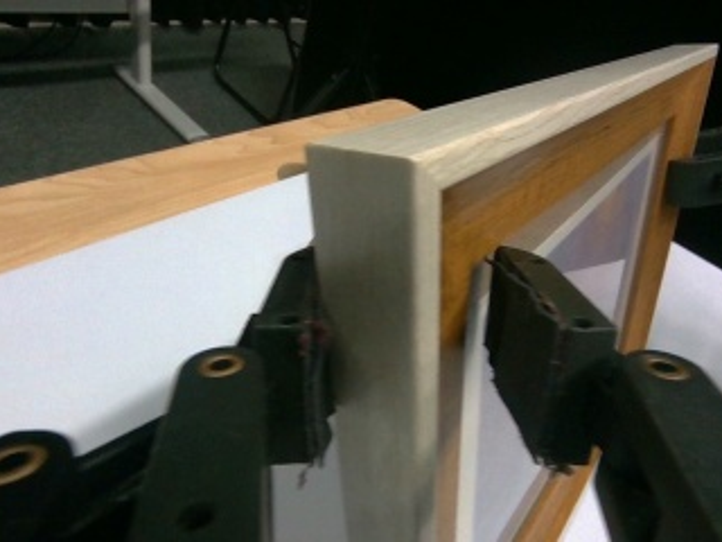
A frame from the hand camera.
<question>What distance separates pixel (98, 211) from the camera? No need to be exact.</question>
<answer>Roughly 33cm.</answer>
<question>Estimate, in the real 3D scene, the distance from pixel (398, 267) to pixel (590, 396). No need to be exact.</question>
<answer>Roughly 3cm.</answer>
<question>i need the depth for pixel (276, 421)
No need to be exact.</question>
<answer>Roughly 8cm.</answer>
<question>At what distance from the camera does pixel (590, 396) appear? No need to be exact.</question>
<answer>Roughly 7cm.</answer>
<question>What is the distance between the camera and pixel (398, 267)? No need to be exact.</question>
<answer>Roughly 8cm.</answer>
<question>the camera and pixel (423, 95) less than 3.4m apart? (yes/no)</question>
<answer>Yes.</answer>
